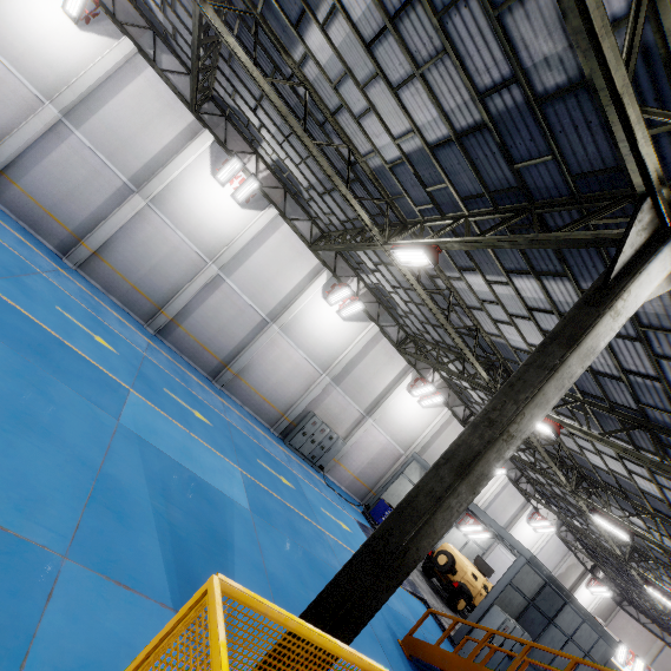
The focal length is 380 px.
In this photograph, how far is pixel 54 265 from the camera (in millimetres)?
13522

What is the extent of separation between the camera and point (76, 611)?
4014 millimetres

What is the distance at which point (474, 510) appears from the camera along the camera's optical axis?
17060 mm

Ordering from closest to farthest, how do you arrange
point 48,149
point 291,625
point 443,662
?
point 291,625 → point 443,662 → point 48,149

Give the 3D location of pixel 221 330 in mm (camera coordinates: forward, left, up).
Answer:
(17960, 5522, 214)

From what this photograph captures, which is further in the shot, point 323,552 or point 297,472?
point 297,472

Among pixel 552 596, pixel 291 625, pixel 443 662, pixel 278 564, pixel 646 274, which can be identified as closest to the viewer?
pixel 291 625

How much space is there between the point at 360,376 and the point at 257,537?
13122mm

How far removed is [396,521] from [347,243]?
1175cm

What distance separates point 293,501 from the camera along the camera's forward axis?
13.1m

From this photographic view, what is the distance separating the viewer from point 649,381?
941cm

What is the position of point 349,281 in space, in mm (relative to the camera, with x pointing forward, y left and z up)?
(19946, -704, 2847)

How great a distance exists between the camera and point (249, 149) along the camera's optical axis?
16.9m

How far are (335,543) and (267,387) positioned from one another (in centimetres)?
855

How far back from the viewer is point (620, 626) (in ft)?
118

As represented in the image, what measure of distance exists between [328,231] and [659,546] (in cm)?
1866

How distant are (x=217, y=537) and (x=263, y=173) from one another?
596 inches

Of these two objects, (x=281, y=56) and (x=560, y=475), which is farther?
(x=560, y=475)

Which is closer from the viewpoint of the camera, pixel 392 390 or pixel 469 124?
pixel 469 124

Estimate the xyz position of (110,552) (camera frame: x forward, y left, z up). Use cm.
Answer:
(502, 306, -295)

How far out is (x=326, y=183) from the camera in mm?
14307

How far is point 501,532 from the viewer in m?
15.7

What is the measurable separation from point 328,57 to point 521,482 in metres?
28.9
